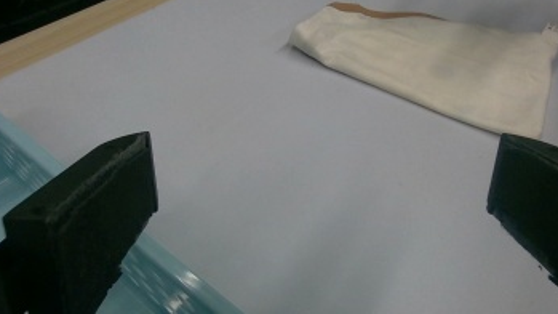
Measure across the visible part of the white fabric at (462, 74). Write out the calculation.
Real size ~ 22.4 cm
Opposite edges: (304, 52), (549, 86)
Size in pixels = sqrt((549 - 304)**2 + (86 - 52)**2) = 247 px
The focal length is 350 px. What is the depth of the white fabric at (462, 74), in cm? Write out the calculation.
Distance = focal length * real size / size in pixels = 350 * 22.4 / 247 = 31.7 cm
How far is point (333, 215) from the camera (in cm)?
22.7
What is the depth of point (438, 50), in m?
0.348
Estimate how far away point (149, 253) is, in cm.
11.8
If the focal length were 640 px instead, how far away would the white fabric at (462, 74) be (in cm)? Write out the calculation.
Distance = focal length * real size / size in pixels = 640 * 22.4 / 247 = 58.0 cm
